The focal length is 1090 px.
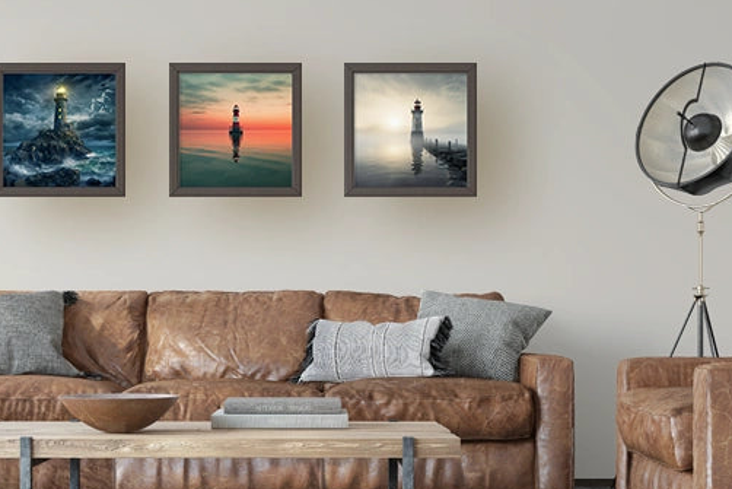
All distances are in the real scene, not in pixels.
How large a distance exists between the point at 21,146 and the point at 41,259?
532 mm

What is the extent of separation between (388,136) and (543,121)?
748 mm

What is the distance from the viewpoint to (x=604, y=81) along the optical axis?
5.21 meters

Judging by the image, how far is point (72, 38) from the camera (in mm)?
5111

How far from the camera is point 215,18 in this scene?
5.14m

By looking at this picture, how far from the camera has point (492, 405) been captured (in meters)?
4.05

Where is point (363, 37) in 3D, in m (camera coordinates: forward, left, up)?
(5.18, 0.01, 0.98)

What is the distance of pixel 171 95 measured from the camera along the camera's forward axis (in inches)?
196

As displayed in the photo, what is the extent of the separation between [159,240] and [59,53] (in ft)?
3.29

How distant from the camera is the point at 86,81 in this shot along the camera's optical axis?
4979 millimetres

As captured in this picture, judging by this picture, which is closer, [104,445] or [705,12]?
[104,445]

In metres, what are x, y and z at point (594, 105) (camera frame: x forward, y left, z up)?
(5.20, -1.07, 0.65)

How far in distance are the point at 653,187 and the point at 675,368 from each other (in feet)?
4.96

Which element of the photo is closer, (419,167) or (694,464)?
(694,464)

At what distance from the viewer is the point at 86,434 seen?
3009 mm

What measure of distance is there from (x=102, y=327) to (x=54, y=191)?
70 cm

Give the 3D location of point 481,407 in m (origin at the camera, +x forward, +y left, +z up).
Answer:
(4.05, -0.43, -0.60)

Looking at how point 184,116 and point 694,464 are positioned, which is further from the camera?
point 184,116

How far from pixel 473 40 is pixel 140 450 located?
2978 millimetres

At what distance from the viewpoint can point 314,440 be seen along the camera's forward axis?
2927 millimetres

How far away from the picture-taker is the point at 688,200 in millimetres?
5173
